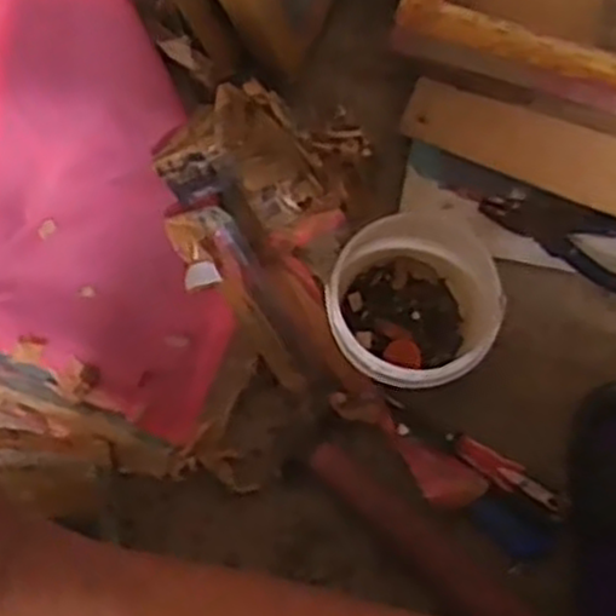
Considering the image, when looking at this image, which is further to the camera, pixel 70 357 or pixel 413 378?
pixel 70 357

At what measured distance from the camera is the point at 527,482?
716 millimetres

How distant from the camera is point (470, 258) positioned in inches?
26.56

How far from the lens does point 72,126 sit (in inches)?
28.19

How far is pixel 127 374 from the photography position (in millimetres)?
748

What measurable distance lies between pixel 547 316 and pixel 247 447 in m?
0.279

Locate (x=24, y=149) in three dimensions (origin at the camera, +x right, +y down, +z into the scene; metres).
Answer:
(-0.238, -0.134, 0.730)

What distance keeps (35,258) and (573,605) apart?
508mm

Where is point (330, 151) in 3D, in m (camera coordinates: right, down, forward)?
(0.020, -0.136, 0.755)

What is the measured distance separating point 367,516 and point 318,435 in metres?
0.076

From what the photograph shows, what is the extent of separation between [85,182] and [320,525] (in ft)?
1.144

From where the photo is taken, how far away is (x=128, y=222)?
0.751 meters

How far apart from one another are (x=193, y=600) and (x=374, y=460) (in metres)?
0.380

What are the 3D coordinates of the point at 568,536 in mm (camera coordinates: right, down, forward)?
(195, 170, 682)

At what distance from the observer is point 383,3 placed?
32.00 inches

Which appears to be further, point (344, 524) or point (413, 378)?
point (344, 524)

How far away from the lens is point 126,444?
29.18 inches

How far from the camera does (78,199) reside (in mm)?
749

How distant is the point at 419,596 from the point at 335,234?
0.306 meters

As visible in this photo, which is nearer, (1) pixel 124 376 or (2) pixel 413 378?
(2) pixel 413 378

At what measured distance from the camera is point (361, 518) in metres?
0.722
